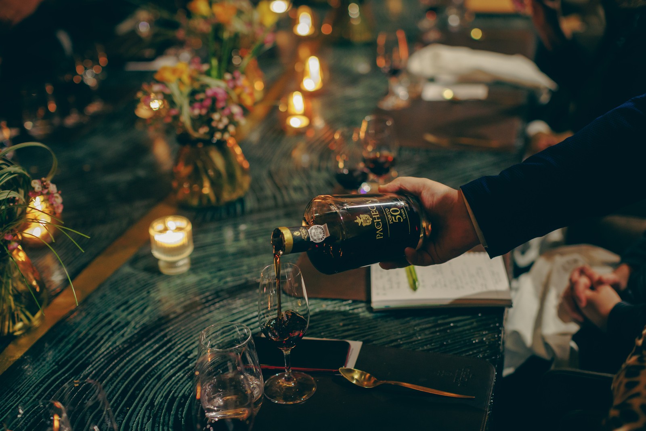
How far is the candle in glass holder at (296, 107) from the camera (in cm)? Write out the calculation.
Opposite edges: (291, 92), (301, 128)
Actual size across the line of sight: about 14.3 cm
Apparent size = sqrt((301 - 291)^2 + (128 - 92)^2) = 37 px
Focal length: about 510 px
Depth = focal length * actual size / apparent size = 510 * 14.3 / 37 = 197.1 cm
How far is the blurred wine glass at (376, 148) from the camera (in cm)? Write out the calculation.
Opposite edges: (372, 114), (382, 182)
Actual size across the line of sight: about 20.1 cm
Apparent size = sqrt((382 - 372)^2 + (182 - 114)^2) = 69 px
Depth = focal length * actual size / apparent size = 510 * 20.1 / 69 = 148.6 cm
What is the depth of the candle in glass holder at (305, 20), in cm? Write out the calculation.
Opposite edges: (304, 5), (304, 36)
Actual size across the line of sight: about 16.9 cm
Apparent size = 36 - 5 = 31 px
Depth = focal length * actual size / apparent size = 510 * 16.9 / 31 = 278.0 cm
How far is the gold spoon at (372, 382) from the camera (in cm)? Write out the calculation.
Opposite edges: (339, 367), (472, 397)
Actual size across the line of sight: about 24.2 cm
Apparent size = sqrt((472 - 339)^2 + (397 - 367)^2) = 136 px
Depth = focal length * actual size / apparent size = 510 * 24.2 / 136 = 90.8 cm
